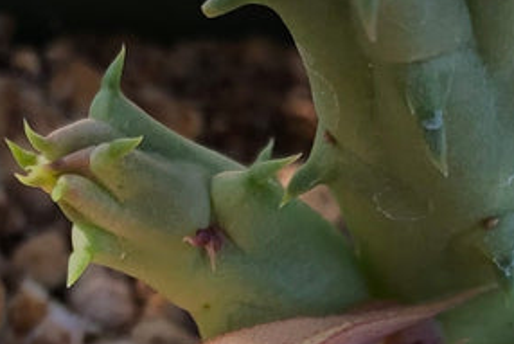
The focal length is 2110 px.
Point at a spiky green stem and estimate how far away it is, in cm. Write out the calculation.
Location: (187, 218)
Edges: (29, 135), (363, 301)
Size in pixels = √((363 - 29)² + (301 - 135)²) = 373 px
Real size ≈ 2.3 cm
Distance from the camera = focal length × real size / size in pixels = 2110 × 2.3 / 373 = 13.0 cm
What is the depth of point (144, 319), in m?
0.18
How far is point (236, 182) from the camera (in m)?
0.13
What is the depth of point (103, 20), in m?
0.20
